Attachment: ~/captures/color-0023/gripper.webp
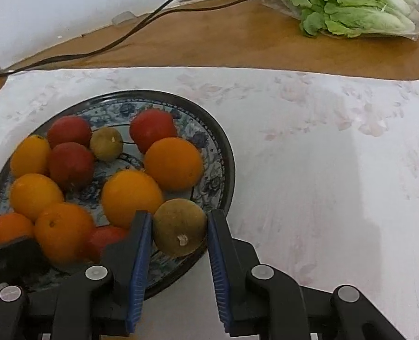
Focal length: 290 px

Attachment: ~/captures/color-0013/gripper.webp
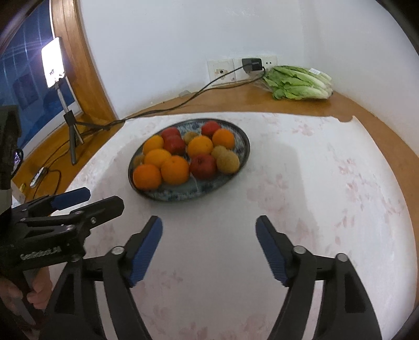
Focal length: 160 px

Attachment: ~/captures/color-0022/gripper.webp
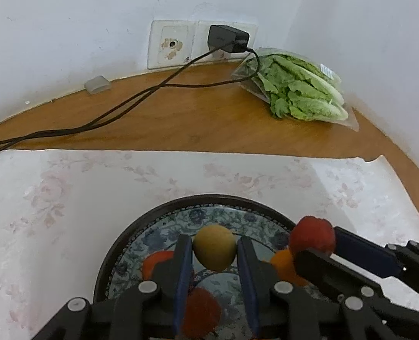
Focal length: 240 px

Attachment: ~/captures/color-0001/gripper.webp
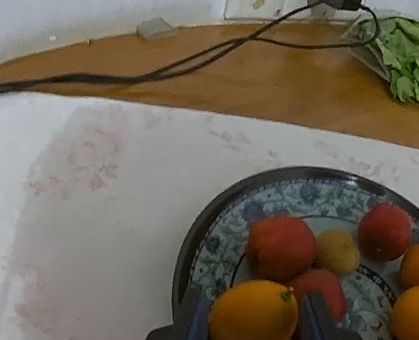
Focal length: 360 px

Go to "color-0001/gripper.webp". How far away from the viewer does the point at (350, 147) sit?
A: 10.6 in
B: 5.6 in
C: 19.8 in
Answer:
A
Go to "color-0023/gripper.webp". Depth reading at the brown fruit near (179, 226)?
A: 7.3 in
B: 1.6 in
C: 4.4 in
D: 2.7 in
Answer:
C
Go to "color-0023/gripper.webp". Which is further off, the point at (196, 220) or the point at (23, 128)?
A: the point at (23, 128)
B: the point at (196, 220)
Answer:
A
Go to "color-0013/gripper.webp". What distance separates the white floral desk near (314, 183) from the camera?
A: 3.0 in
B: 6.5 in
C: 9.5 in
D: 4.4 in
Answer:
B
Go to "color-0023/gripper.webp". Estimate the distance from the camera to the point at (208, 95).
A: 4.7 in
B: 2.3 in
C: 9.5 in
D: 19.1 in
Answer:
C
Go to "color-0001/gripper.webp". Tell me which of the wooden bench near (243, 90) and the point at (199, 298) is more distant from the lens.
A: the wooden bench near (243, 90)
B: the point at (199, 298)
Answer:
A
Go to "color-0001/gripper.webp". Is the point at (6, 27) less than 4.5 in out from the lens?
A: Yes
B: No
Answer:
B
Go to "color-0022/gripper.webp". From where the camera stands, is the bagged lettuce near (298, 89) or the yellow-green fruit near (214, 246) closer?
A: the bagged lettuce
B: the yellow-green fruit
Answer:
B
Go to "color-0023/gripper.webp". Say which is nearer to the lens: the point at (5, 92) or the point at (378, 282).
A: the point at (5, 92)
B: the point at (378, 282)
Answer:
B
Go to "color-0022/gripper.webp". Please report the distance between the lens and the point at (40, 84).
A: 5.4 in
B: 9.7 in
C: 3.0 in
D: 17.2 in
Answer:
B
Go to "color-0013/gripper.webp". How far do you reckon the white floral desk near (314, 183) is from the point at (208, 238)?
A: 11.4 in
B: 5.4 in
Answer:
B
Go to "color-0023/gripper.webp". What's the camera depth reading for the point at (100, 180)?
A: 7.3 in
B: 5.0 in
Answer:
A
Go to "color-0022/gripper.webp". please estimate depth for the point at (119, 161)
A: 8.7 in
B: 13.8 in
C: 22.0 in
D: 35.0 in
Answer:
A
